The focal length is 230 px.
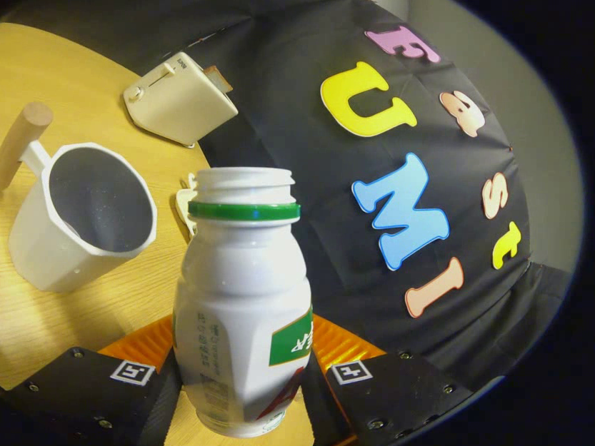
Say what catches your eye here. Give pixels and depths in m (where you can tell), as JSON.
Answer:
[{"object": "white plastic bottle", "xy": [243, 296], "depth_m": 0.068}, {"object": "white cup", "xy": [82, 220]}, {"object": "cream toaster", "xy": [178, 99], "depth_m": 0.368}]

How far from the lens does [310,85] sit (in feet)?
2.308

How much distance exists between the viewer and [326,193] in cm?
73.9

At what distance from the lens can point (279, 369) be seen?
74 mm

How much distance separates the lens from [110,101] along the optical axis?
1.080 feet

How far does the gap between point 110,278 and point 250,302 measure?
0.208 m

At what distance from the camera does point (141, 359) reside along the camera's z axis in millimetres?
67

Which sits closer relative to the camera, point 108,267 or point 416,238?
point 108,267

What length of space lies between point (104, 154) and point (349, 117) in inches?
30.64

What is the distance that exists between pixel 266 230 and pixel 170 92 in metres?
0.477

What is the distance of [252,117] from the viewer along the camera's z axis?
709mm

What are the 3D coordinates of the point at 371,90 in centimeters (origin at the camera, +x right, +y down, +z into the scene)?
(31.0, -55.1, 71.0)

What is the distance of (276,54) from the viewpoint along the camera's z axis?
26.98 inches

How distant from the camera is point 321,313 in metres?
0.779

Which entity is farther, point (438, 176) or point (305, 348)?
point (438, 176)

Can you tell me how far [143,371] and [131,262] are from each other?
0.215 meters

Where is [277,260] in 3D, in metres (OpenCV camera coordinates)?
(-0.006, 0.014, 0.075)

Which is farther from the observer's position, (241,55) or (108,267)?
(241,55)
